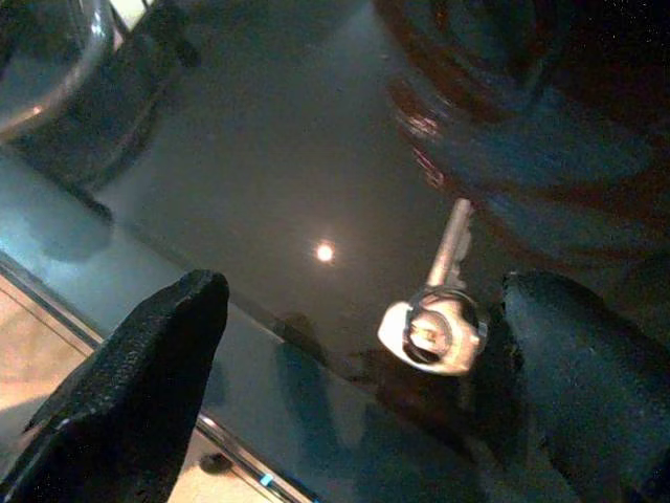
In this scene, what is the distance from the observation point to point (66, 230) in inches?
6.76

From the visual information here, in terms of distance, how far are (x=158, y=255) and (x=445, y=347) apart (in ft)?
0.370

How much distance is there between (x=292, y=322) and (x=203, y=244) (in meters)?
0.046

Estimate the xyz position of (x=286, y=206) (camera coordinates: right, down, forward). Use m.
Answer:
(-0.018, -0.014, 0.154)

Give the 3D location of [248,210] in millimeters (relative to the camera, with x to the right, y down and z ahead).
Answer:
(-32, -13, 157)

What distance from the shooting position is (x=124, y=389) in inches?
2.38

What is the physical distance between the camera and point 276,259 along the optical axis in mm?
149

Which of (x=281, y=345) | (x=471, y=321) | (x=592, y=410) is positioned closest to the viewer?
(x=592, y=410)

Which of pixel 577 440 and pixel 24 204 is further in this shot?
pixel 24 204

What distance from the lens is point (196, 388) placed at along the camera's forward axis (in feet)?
0.276

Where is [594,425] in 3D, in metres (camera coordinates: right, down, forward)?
(0.042, 0.029, 0.067)

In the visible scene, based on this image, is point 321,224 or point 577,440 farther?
point 321,224

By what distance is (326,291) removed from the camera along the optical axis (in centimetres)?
14.2

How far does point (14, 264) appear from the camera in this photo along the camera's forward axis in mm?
170

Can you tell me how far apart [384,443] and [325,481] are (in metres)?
0.021

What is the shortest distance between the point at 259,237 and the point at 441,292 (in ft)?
0.242

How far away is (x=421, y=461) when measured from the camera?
12.0cm

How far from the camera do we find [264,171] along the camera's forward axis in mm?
160

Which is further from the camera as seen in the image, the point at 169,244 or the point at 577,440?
the point at 169,244

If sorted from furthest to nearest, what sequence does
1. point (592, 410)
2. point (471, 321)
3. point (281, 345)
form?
1. point (281, 345)
2. point (471, 321)
3. point (592, 410)

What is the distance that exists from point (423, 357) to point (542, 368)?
28mm

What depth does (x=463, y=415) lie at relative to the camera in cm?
11.9

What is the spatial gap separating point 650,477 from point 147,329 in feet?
0.256
